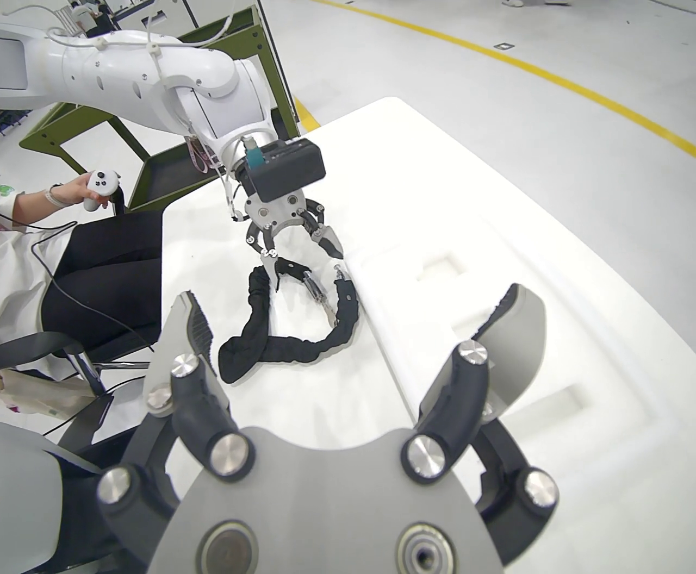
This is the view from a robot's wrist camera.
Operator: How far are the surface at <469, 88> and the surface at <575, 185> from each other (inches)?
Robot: Roughly 38.0 in.
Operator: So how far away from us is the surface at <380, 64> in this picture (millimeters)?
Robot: Roughly 1976 mm.
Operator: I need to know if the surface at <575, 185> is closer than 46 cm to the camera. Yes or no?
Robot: No.
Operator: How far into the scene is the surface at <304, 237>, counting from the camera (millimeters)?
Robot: Roughly 441 mm.
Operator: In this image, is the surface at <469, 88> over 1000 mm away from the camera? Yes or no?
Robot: Yes.
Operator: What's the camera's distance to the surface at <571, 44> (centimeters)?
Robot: Roughly 157.2 cm.
